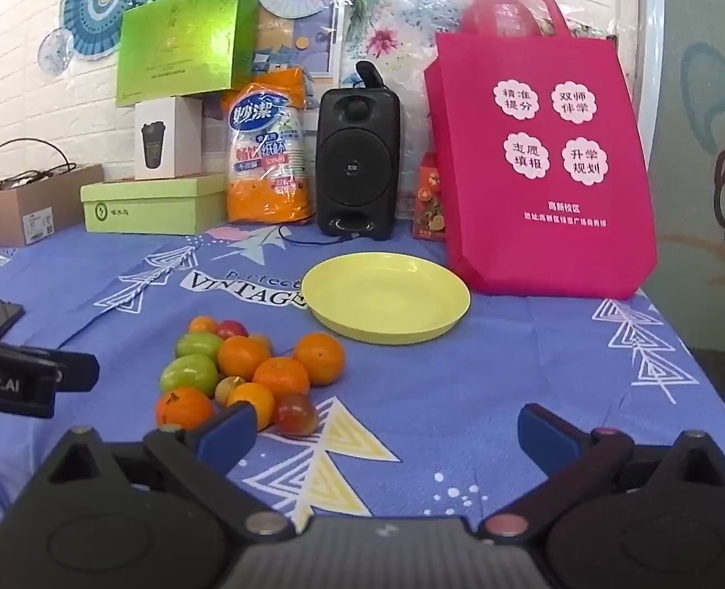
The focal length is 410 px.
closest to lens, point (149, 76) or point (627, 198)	point (627, 198)
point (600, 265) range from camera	0.463 metres
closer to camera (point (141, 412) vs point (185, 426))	point (185, 426)
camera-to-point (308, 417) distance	0.249 metres
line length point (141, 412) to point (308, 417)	0.139 metres
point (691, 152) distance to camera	0.545 metres
